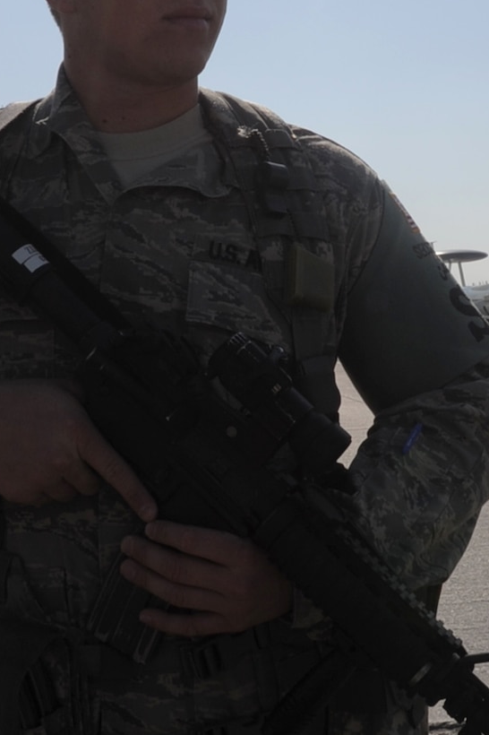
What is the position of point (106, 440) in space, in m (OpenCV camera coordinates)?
(-0.18, 0.09, 1.73)

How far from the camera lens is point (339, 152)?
1934mm

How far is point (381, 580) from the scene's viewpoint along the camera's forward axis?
1.69 meters

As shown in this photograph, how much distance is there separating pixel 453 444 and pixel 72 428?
0.51 meters

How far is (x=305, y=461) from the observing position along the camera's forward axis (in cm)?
170

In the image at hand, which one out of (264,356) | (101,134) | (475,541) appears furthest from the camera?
(475,541)

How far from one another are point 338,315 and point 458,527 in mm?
359

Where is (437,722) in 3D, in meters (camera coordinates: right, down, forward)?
(0.62, 1.12, 4.25)

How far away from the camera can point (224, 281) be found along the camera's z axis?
1.82 meters

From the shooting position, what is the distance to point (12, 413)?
1.72 metres

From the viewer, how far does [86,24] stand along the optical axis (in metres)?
1.91

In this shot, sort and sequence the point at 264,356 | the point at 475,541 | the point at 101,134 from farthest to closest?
the point at 475,541
the point at 101,134
the point at 264,356

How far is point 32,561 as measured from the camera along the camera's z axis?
181 centimetres

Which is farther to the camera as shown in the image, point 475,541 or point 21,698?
point 475,541

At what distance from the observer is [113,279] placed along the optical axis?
1.85 metres

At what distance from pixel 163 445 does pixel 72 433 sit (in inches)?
4.6

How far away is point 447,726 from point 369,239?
2.75 metres

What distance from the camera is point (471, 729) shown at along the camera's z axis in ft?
5.76

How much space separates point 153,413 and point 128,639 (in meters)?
0.28

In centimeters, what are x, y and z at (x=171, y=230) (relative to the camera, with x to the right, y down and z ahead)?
(-10, -20, 185)

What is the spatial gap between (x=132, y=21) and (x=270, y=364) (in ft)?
1.85

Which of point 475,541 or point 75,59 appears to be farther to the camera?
point 475,541

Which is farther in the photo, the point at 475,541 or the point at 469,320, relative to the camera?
the point at 475,541
